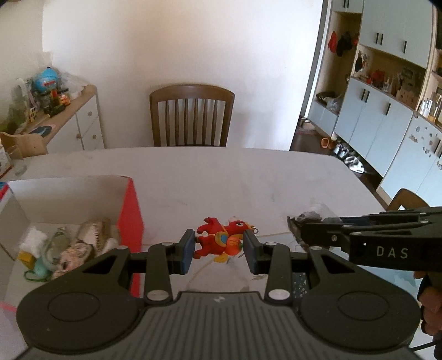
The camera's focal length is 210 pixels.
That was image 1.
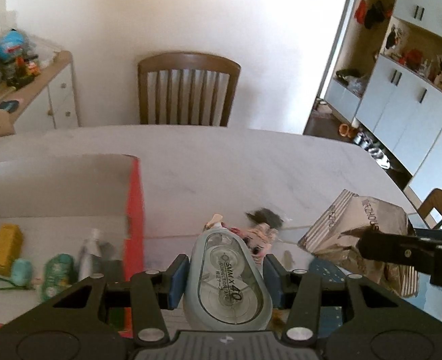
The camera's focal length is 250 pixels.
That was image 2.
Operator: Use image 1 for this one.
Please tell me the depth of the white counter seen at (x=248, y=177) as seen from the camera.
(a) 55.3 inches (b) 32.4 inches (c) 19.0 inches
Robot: c
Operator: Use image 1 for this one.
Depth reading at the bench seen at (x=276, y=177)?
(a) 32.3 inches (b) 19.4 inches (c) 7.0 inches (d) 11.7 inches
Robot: b
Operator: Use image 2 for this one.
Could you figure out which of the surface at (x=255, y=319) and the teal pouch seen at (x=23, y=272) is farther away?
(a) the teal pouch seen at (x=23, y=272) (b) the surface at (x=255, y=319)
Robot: a
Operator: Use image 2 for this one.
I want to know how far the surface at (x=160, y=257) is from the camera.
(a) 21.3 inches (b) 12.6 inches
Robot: b
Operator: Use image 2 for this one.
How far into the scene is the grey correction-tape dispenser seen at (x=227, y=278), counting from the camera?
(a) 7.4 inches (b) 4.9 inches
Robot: b
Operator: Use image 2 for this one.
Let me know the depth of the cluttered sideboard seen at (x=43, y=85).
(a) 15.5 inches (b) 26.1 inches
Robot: b
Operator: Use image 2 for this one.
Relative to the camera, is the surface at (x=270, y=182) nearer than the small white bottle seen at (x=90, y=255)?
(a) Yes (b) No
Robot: b
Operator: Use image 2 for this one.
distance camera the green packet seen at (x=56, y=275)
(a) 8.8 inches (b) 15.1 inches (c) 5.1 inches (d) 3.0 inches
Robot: a
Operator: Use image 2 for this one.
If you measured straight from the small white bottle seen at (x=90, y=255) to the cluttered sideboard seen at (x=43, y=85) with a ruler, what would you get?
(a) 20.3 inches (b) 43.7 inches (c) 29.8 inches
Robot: c
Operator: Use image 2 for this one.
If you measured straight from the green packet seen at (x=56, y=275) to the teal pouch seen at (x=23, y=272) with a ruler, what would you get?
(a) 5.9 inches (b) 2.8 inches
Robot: b
